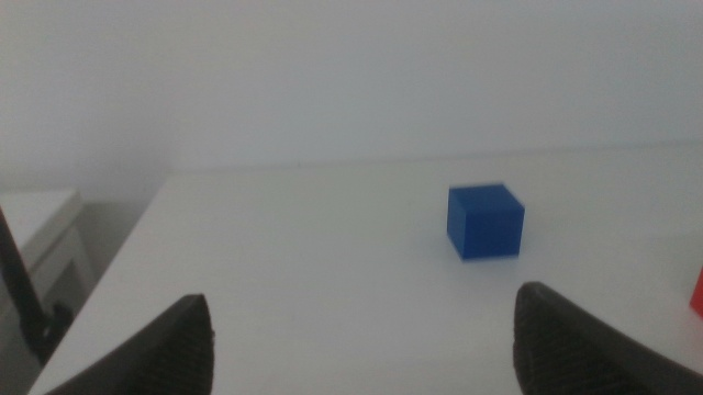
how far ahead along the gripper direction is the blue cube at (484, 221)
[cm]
28.8 centimetres.
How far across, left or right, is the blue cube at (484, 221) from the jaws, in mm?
110 millimetres to the right.
